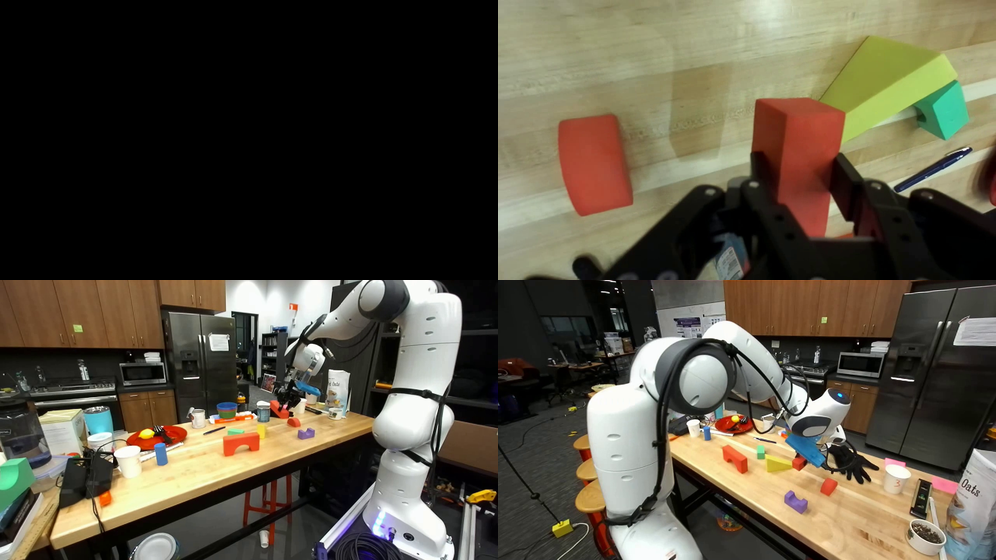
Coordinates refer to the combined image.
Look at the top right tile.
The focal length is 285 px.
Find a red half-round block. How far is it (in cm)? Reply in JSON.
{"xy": [595, 165], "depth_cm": 19.6}
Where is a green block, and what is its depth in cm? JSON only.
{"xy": [944, 111], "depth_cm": 30.8}
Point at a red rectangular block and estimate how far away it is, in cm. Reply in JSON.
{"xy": [802, 145], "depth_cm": 14.5}
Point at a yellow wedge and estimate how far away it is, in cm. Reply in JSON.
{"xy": [890, 85], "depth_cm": 23.1}
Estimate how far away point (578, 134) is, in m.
0.196
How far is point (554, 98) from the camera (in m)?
0.195
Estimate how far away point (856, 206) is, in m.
0.131
